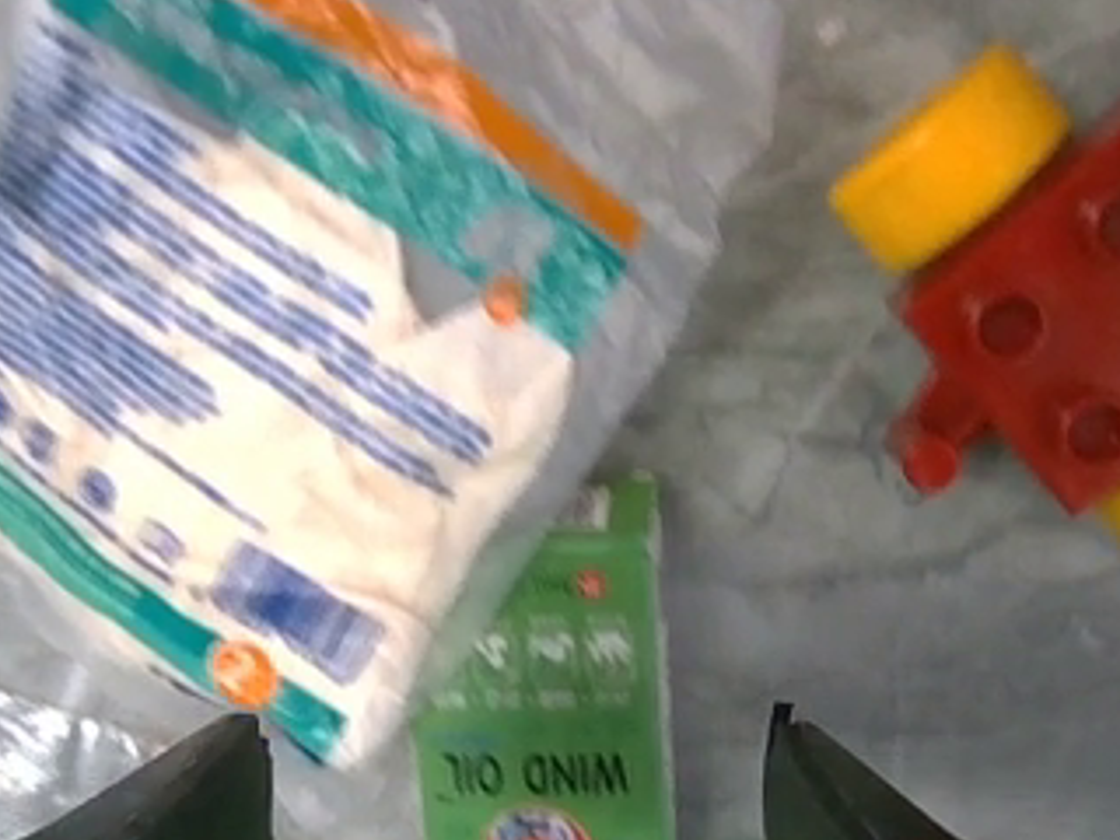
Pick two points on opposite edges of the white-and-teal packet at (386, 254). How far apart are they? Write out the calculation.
Actual span ≈ 9.2 cm
Edge pixels: (16, 47), (636, 394)
Span in pixels = √((636 − 16)² + (394 − 47)²) = 710 px
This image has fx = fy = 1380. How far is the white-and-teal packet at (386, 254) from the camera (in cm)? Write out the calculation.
Depth = focal length × actual span / span in pixels = 1380 × 9.2 / 710 = 17.9 cm
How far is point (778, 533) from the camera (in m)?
0.193
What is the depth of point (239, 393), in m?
0.177
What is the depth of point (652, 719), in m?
0.184
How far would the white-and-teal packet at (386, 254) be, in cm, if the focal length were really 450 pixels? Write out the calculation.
Depth = focal length × actual span / span in pixels = 450 × 9.2 / 710 = 5.8 cm
